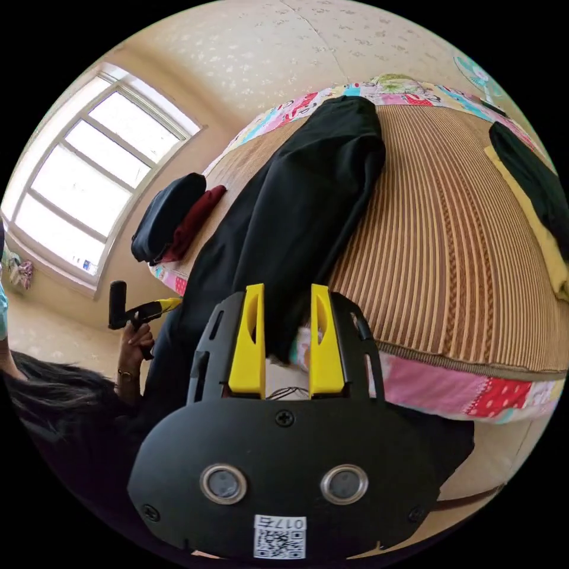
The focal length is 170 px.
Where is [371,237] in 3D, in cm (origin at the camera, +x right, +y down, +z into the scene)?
(11.0, -6.7, 18.9)

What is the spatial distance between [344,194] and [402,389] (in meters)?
0.249

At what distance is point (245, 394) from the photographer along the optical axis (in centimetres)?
5.8

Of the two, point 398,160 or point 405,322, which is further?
point 398,160

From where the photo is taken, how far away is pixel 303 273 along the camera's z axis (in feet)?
0.648

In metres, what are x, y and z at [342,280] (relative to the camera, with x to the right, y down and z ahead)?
(0.068, -0.011, 0.189)

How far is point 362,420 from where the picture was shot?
0.041 metres

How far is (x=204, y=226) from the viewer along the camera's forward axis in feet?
1.577

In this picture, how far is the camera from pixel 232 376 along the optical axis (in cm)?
6.2

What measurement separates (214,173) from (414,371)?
1.065m

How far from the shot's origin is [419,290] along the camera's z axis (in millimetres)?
138

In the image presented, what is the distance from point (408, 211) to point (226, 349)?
25.4 centimetres

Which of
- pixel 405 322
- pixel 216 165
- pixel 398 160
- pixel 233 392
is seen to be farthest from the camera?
pixel 216 165

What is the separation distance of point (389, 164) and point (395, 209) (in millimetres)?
120

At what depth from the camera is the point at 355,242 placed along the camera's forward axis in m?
0.199

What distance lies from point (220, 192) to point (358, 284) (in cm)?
56.7

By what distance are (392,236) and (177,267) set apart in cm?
57.6

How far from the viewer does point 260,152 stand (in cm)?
51.4

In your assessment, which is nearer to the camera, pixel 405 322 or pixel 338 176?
pixel 405 322

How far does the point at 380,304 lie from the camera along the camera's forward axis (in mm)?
157

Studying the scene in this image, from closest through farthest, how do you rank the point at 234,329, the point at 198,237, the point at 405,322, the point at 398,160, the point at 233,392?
the point at 233,392
the point at 234,329
the point at 405,322
the point at 398,160
the point at 198,237

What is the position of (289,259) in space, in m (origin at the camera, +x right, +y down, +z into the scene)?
(0.006, -0.037, 0.199)
